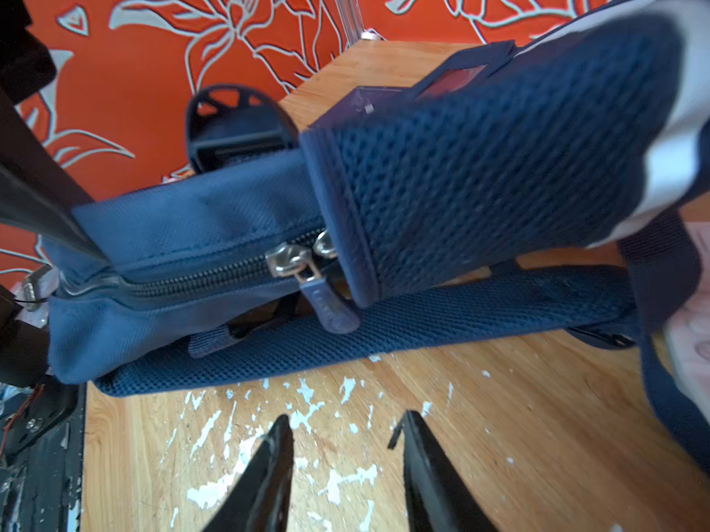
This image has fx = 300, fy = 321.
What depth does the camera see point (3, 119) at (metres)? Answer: 0.082
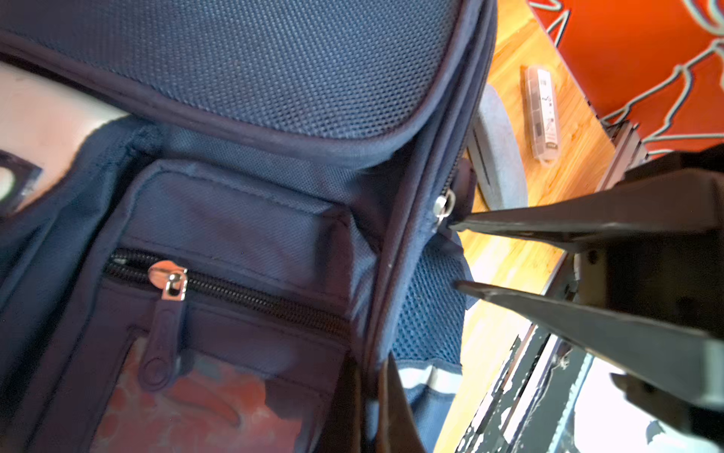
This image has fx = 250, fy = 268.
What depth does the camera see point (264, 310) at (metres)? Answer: 0.104
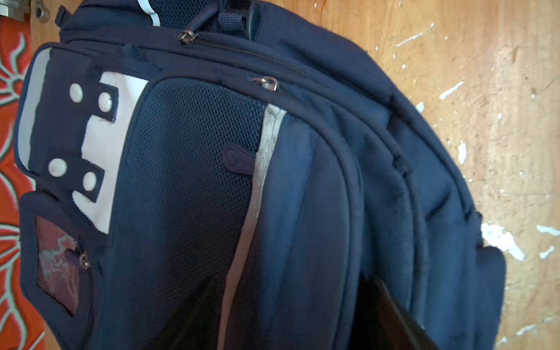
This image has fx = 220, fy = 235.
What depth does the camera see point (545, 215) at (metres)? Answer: 0.157
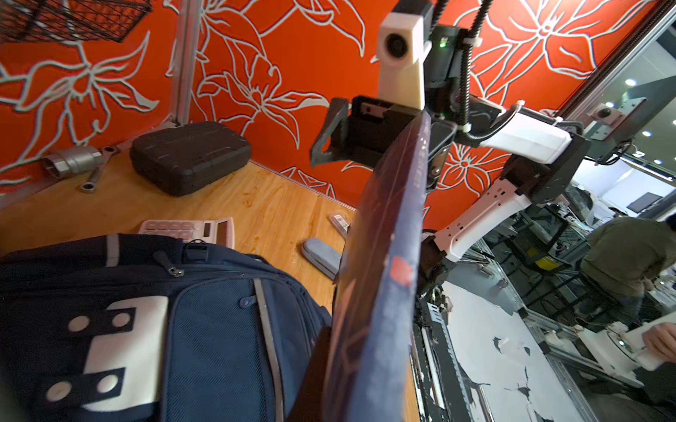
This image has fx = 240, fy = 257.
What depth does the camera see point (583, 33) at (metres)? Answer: 0.584
